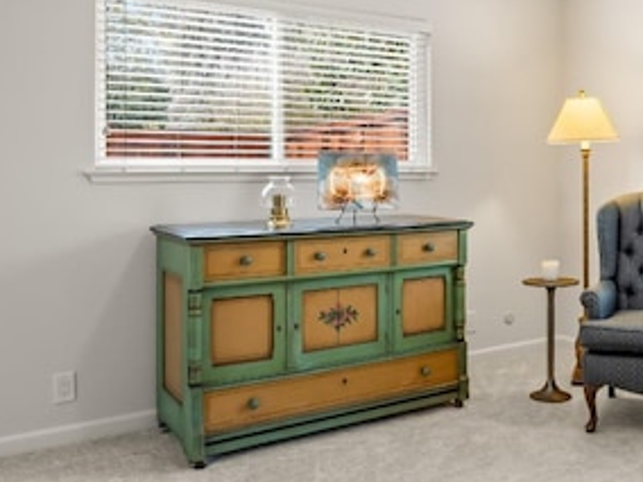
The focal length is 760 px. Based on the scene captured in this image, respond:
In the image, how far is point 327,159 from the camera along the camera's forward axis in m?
3.87

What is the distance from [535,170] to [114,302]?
271cm

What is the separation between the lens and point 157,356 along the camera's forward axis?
3862 millimetres

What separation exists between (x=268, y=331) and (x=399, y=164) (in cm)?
145

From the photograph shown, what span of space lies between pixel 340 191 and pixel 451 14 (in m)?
1.48

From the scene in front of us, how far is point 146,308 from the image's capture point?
3859 mm

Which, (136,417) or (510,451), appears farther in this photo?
(136,417)

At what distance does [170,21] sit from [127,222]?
3.24 feet

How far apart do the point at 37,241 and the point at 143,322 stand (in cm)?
60

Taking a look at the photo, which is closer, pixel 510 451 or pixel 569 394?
pixel 510 451

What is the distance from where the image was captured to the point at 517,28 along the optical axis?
15.6 feet

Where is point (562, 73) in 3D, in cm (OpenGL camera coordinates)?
(165, 115, -494)

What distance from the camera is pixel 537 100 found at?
4.88 metres

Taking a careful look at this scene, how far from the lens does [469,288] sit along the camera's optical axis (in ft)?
15.4

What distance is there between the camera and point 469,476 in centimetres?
302

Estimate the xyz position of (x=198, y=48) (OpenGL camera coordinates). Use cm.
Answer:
(-59, 96, -389)

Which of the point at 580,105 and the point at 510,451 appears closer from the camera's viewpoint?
the point at 510,451

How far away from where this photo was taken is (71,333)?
373 cm

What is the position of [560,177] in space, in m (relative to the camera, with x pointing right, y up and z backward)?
(1.65, 0.43, -5.03)

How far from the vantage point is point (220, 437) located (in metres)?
3.38

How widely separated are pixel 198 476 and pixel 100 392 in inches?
31.0
